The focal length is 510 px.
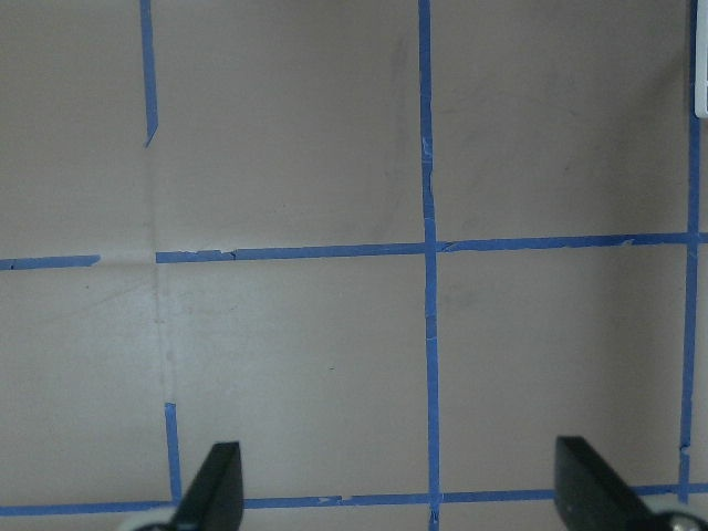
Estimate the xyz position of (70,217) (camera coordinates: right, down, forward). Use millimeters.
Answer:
(-259, -44, 465)

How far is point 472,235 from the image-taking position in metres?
0.465

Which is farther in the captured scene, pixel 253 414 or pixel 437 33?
pixel 253 414

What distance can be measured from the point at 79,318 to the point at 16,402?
0.342ft

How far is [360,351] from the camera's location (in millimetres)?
476

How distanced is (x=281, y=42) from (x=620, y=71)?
29.7 cm

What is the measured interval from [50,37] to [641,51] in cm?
51.8

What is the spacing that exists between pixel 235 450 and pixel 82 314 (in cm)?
39.9

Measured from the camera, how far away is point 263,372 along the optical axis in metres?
0.479

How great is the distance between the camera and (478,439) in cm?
48.4

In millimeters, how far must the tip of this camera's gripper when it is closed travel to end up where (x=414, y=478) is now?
362

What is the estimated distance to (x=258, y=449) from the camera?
0.487 m

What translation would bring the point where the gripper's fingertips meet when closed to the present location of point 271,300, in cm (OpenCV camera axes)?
(-8.9, -2.6, 31.2)

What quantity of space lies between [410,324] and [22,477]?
1.314 ft

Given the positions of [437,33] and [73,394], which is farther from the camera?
[73,394]

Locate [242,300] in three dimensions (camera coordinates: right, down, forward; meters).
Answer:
(-0.104, 0.032, 0.472)

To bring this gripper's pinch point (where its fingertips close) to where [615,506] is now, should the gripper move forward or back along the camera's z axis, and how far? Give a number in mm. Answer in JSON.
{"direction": "back", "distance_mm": 50}

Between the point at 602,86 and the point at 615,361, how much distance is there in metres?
0.248

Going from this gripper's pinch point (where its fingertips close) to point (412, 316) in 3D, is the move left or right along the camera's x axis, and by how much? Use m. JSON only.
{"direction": "right", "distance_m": 0.039}

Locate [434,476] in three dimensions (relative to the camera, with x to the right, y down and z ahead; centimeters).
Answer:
(7.4, 20.0, 48.8)

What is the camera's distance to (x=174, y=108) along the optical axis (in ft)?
1.492

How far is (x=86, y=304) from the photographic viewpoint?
47.4 centimetres

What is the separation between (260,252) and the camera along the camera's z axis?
1.533 feet

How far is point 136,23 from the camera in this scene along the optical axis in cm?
44.7
